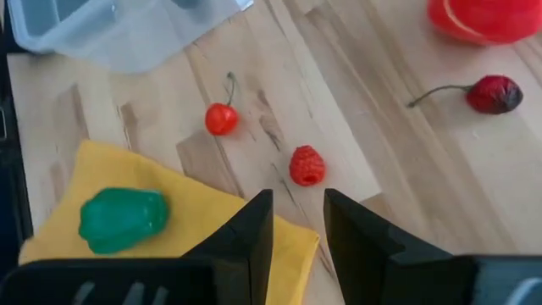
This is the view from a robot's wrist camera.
excess range of the surface at x=218, y=67 relative to the surface at x=133, y=200 ... 4.0 centimeters
distance the surface at x=80, y=204 to the surface at x=218, y=67 ... 17.5 centimeters
the surface at x=80, y=204 z distance from camera ... 24.5 centimeters
